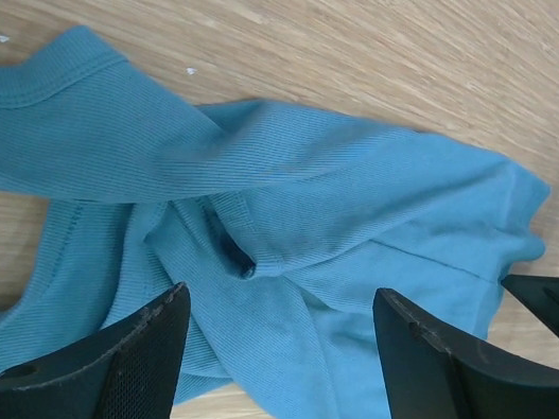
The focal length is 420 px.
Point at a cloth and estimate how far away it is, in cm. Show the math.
Pixel: (303, 215)
Edges: (178, 403), (263, 101)
Apparent span = sqrt((263 - 178)^2 + (403 - 101)^2) = 314 px
Physical span ≈ 18.4 cm
Depth = focal length * physical span / apparent span = 420 * 18.4 / 314 = 24.6 cm
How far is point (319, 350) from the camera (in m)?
0.284
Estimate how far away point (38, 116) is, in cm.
17.1
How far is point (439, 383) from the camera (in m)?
0.085
